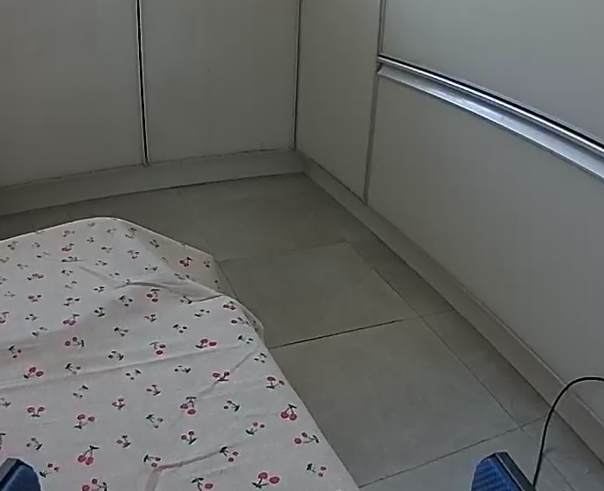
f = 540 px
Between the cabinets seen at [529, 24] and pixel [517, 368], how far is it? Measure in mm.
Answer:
about 529 mm
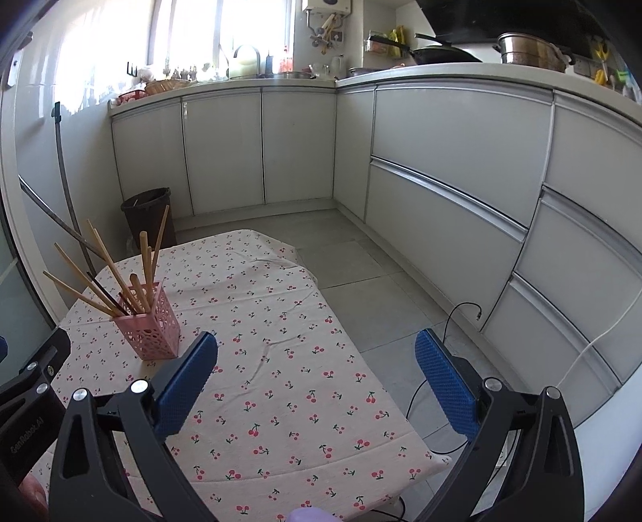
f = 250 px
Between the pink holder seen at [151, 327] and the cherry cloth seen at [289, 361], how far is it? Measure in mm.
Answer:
about 202 mm
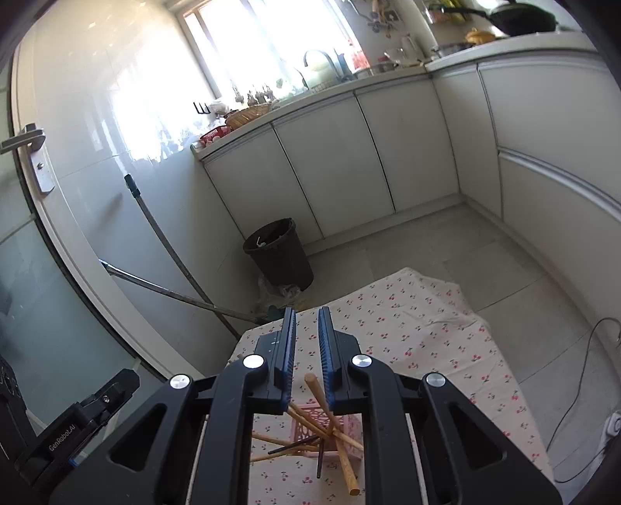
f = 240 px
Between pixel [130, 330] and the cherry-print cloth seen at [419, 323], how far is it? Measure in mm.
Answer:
about 581 mm
